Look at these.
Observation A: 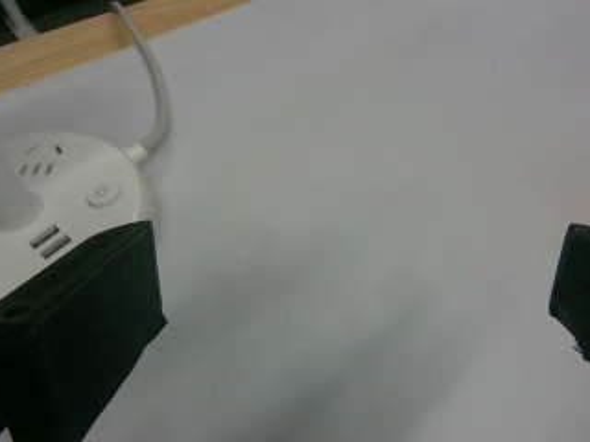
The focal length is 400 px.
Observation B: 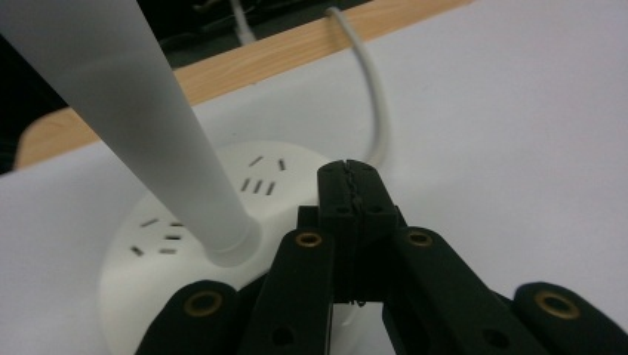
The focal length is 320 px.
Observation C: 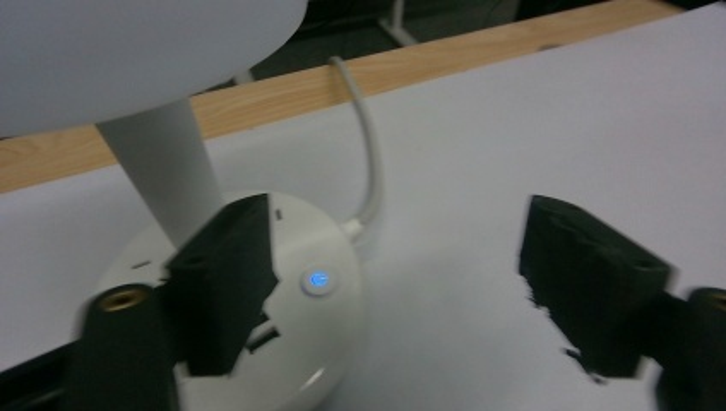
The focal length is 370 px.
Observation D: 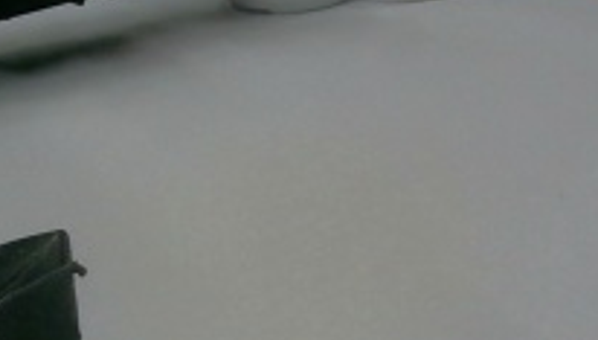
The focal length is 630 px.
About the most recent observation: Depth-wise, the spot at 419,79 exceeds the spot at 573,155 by eight centimetres.
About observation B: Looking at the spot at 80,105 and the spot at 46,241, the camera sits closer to the spot at 80,105.
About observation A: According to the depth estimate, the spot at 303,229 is twenty-three centimetres from the camera.
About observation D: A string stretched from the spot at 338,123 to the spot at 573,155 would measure eleven centimetres.
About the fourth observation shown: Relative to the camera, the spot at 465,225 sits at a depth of twenty-four centimetres.
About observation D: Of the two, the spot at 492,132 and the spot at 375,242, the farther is the spot at 492,132.
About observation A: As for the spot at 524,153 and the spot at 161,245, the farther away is the spot at 524,153.
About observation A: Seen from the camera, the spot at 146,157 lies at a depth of twenty-four centimetres.
